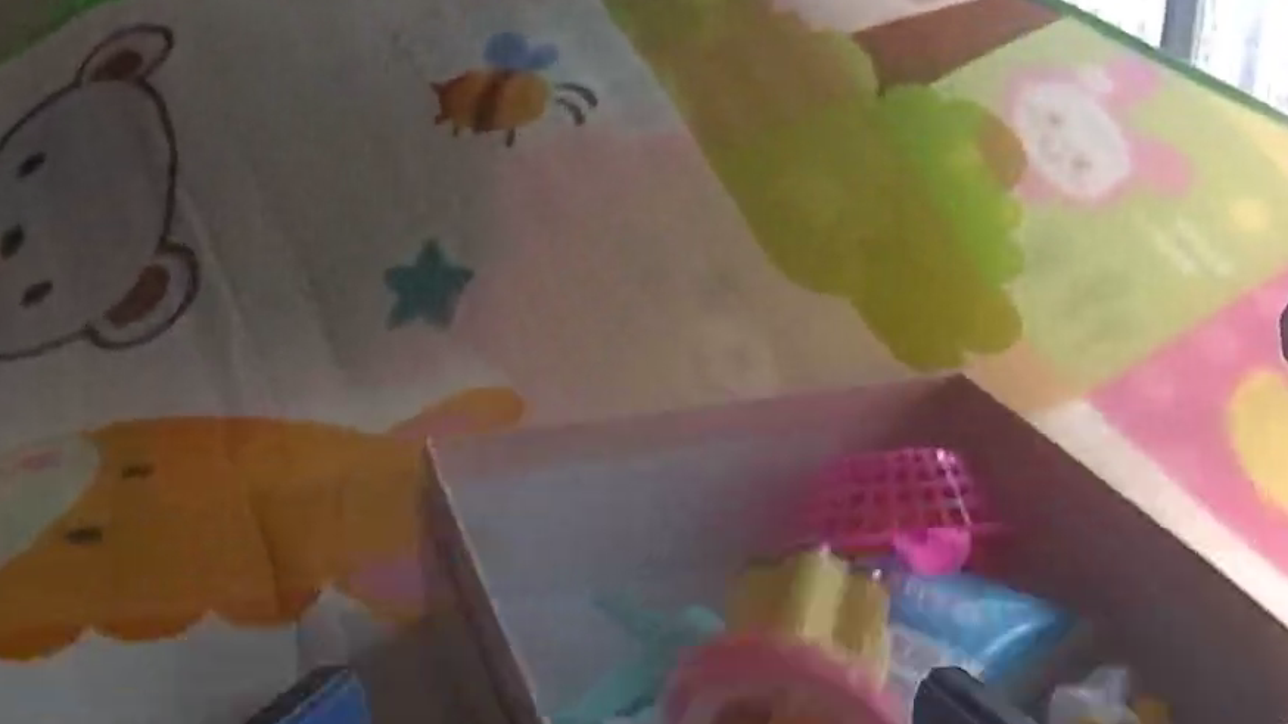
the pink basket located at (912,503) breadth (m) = 0.064
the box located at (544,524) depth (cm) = 35.5
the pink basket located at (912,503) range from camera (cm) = 34.4
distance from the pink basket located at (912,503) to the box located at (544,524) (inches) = 4.7
